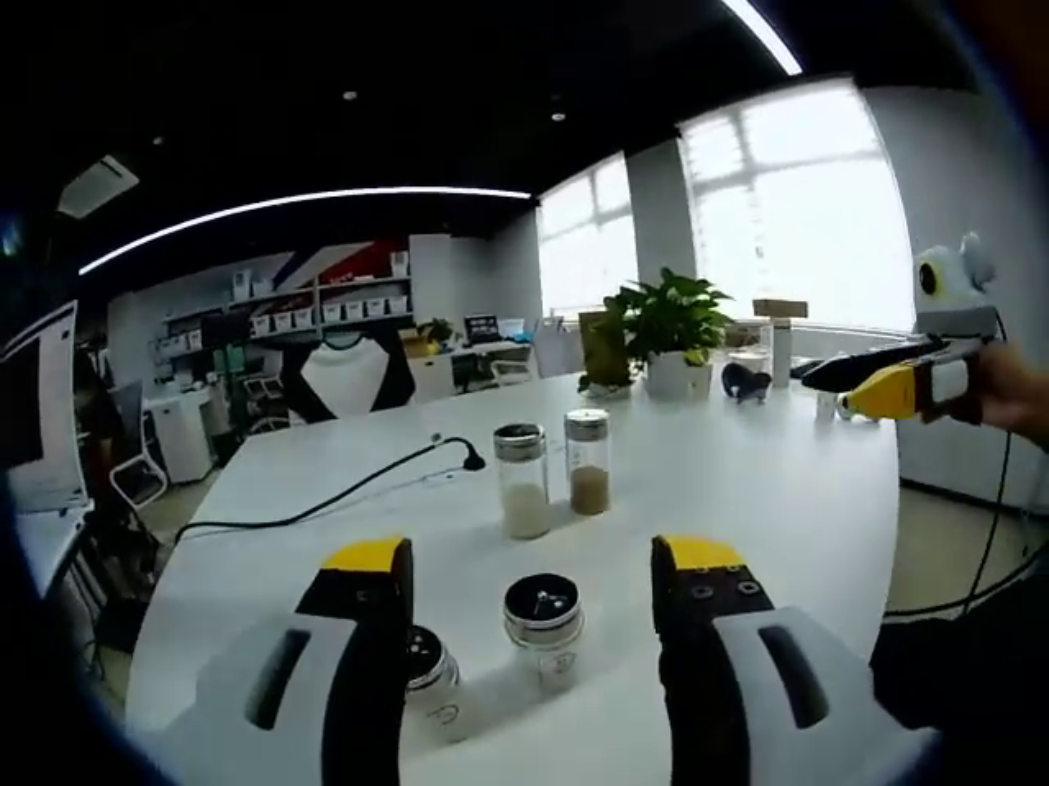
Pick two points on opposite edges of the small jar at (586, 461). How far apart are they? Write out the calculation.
Real size ≈ 5.1 cm
Endpoints: (566, 462), (608, 460)
Size in pixels = √((608 − 566)² + (462 − 460)²) = 42 px
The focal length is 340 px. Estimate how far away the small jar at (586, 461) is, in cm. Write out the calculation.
Depth = focal length × real size ÷ size in pixels = 340 × 5.1 ÷ 42 = 41.3 cm
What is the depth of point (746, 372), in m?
0.853
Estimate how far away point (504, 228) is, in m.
4.907
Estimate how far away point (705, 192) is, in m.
2.160
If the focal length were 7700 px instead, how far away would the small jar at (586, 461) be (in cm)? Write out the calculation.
Depth = focal length × real size ÷ size in pixels = 7700 × 5.1 ÷ 42 = 935.0 cm
